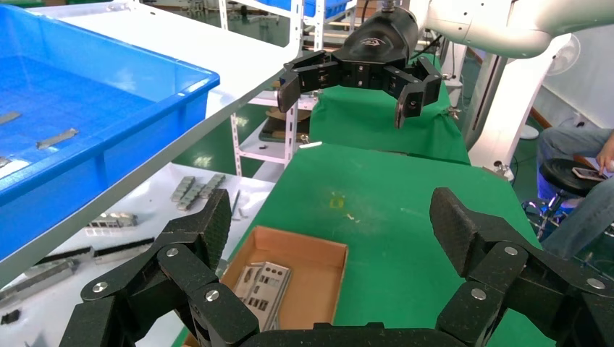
Q1. Depth reading at pixel <30, 60> (mm)? Tell me briefly.
A1. About 480 mm from the camera.

Q2. What is the distance between pixel <511, 66> and pixel <47, 220>, measured point to point (mm)? Tell me briefly.
A2. Estimated: 1908 mm.

Q3. Depth of pixel <479, 198> from the viewer (mm)? Tell me briefly.
A3. That's 779 mm.

Q4. distance from camera to pixel <381, 249> (mm)? Tell me briefly.
A4. Roughly 625 mm.

Q5. I'm trying to tell which is farther from the camera, pixel <77, 139> or pixel <511, 66>. Tell me briefly.
A5. It would be pixel <511, 66>.

